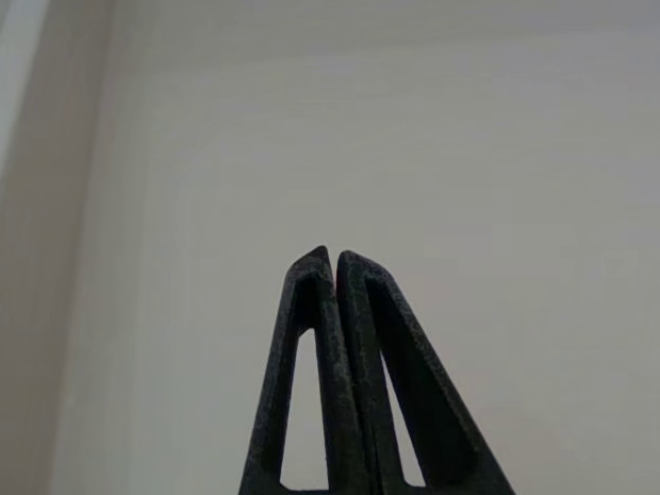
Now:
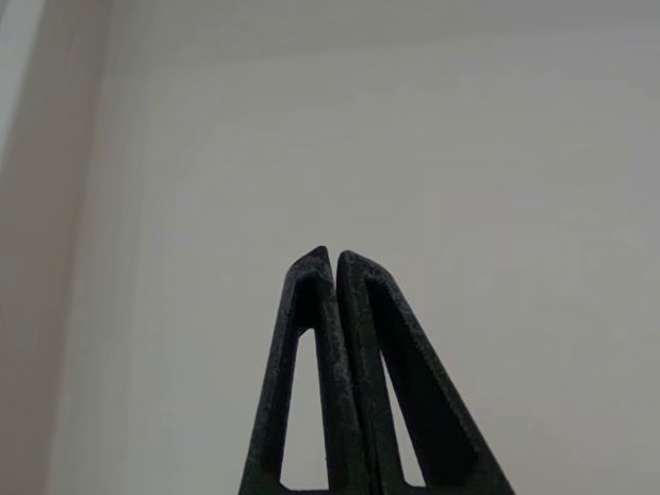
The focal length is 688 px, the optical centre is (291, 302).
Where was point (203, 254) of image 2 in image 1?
[205, 256]
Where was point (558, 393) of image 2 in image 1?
[557, 395]
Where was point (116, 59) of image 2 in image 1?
[118, 60]
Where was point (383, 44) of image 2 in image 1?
[384, 46]
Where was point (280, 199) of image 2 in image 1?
[281, 201]
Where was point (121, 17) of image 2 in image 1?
[123, 19]
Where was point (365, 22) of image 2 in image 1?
[366, 25]
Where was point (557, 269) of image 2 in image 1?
[557, 272]
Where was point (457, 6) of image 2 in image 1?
[458, 9]
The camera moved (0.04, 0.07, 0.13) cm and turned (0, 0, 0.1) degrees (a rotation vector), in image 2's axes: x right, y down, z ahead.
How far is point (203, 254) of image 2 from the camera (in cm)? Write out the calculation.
Same point in image 1: (205, 256)
Lens distortion: small
Without the rotation = (205, 256) rotated by (0, 0, -0.1) degrees = (205, 256)
Parallax in x = 205 - 203 = 2 px, too small to triangulate
Depth by eye ~ 25.3 cm
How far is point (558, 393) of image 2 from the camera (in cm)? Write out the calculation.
Same point in image 1: (557, 395)
Lens distortion: small
Without the rotation = (557, 395) rotated by (0, 0, -0.1) degrees = (557, 395)
Parallax in y = 395 - 393 = 2 px, too small to triangulate
Depth by eye ~ 20.8 cm
